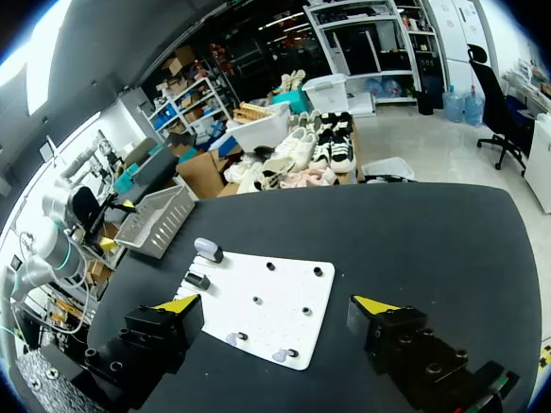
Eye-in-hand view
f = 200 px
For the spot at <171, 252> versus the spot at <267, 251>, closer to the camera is the spot at <267, 251>.
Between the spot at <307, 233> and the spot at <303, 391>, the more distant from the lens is the spot at <307, 233>.
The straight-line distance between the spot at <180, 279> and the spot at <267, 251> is 0.22 metres.
